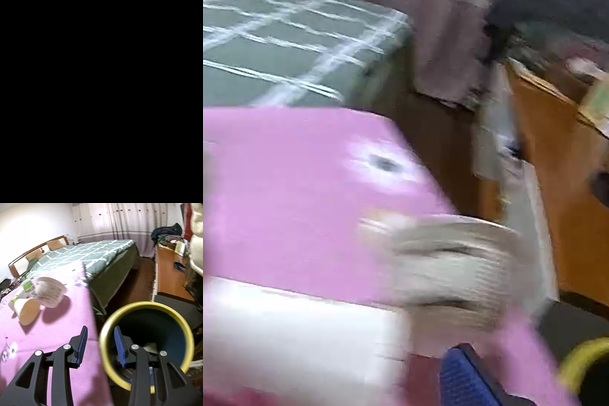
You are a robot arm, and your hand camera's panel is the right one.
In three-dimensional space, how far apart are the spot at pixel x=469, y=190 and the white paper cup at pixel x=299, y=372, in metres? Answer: Roughly 2.034 metres
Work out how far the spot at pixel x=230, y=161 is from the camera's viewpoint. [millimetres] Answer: Roughly 333 millimetres
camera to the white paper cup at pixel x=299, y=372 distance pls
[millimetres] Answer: Roughly 162 millimetres
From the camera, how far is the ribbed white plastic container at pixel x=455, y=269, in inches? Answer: Roughly 8.5 inches
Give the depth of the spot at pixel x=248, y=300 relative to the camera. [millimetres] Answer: Roughly 176 millimetres
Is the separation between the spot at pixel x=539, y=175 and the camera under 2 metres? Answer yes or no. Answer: Yes
